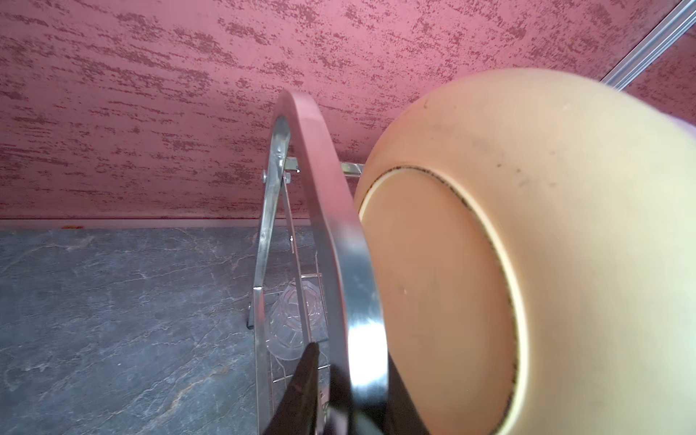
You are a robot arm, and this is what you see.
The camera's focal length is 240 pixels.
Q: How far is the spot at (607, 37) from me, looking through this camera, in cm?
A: 46.6 cm
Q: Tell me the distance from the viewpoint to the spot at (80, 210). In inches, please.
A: 17.0 in
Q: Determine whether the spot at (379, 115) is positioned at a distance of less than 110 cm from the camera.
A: yes
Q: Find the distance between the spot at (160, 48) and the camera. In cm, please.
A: 28.9 cm
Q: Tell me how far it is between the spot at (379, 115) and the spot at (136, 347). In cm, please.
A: 51.2 cm
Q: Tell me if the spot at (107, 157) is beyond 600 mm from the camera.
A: no
